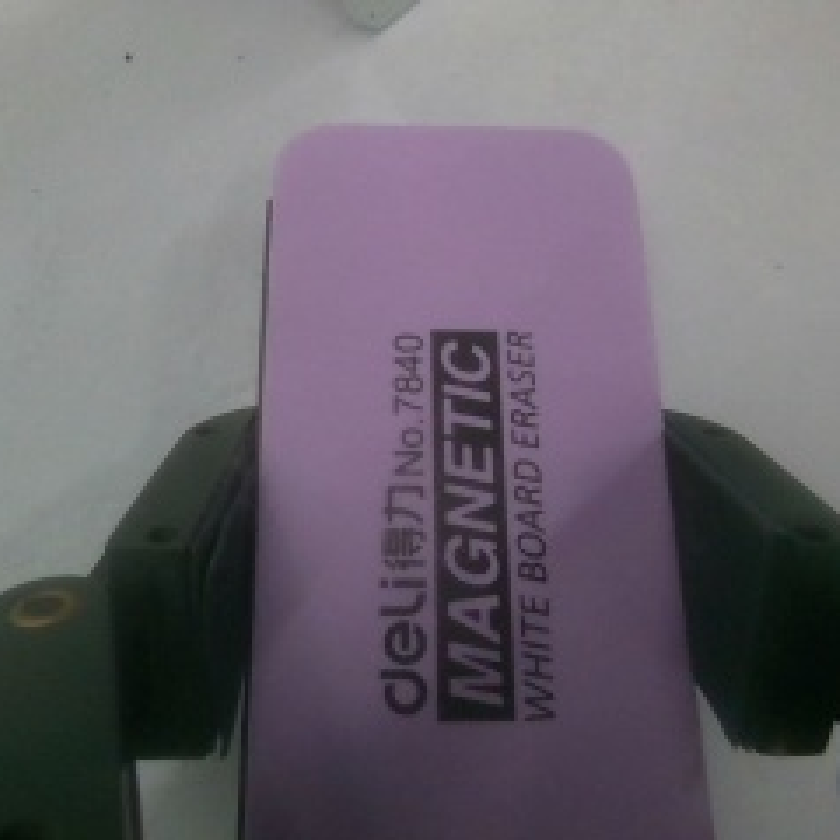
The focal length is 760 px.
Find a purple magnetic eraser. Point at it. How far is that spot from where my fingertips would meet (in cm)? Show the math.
Where the fingertips would meet: at (446, 470), depth ≈ 11.4 cm
Purple magnetic eraser: at (470, 698), depth ≈ 8.0 cm
Ahead = object depth − fingertip depth = 8.0 − 11.4 = -3.4 cm
Right of the fingertips ≈ 0.0 cm
Down from the fingertips ≈ 2.2 cm
Straight-line distance = √(ahead² + right² + down²) = √((-3.4)² + 0.0² + 2.2²) = 4.0 cm
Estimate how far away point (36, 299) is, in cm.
13.0
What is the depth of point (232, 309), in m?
0.130
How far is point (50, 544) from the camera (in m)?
0.117
